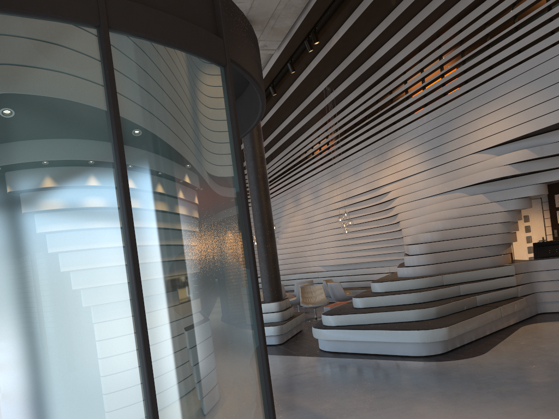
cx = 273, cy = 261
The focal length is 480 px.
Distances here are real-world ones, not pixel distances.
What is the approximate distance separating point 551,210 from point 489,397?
7619mm

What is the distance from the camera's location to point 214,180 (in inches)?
79.5

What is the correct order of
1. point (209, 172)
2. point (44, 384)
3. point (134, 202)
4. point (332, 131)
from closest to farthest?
point (44, 384)
point (134, 202)
point (209, 172)
point (332, 131)

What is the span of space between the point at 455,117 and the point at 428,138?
0.85 metres

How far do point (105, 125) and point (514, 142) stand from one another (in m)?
7.63

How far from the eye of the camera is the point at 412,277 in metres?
7.73

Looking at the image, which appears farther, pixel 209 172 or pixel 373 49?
pixel 373 49

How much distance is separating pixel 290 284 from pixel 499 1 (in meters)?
10.3

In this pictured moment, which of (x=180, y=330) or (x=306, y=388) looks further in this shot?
(x=306, y=388)

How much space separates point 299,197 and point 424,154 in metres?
7.09

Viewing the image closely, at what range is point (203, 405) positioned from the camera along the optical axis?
1.86 metres

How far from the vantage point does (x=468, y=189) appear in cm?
857

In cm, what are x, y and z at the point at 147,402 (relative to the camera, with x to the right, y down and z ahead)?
(-45, 50, 170)

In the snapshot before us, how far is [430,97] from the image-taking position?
9.24 metres

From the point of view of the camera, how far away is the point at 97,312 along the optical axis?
1620mm

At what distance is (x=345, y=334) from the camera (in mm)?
6888

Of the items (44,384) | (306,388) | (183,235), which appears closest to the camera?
(44,384)

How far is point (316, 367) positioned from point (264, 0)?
635cm

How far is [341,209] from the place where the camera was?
44.7 feet

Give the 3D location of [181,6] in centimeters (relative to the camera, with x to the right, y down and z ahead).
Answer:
(-38, -105, 198)

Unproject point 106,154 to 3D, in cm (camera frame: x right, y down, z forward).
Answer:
(-58, -37, 168)

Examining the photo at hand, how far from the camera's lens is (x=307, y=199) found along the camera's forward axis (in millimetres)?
15815
